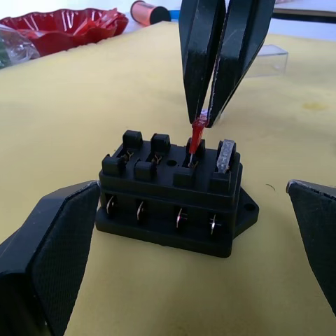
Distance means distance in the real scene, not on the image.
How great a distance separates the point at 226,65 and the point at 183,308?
0.097 metres

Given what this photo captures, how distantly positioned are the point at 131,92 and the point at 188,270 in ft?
0.669

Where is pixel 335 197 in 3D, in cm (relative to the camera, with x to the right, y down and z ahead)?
(4.7, 0.8, 7.6)

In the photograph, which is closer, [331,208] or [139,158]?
[331,208]

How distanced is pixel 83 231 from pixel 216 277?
0.206 feet

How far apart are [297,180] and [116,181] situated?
76 millimetres

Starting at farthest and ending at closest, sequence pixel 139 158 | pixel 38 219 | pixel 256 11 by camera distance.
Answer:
pixel 139 158, pixel 256 11, pixel 38 219

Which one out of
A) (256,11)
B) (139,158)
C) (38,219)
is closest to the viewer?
(38,219)

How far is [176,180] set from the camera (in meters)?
0.119

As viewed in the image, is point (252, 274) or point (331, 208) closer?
point (331, 208)

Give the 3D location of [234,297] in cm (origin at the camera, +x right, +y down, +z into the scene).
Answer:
(2.7, 5.2, 10.9)

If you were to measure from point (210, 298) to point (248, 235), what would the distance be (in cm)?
3.9

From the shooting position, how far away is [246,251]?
0.128 metres

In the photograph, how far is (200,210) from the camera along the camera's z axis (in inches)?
4.72

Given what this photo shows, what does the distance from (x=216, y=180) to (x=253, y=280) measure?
45mm

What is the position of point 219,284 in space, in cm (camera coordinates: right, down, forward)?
(2.2, 4.9, 11.5)

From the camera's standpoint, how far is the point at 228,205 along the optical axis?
0.380 feet

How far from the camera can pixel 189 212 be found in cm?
12.3

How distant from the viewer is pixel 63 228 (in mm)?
69

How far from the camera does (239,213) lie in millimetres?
137

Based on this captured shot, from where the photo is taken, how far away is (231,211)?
0.379 ft

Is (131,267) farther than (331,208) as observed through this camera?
Yes

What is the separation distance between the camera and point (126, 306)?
4.25 inches
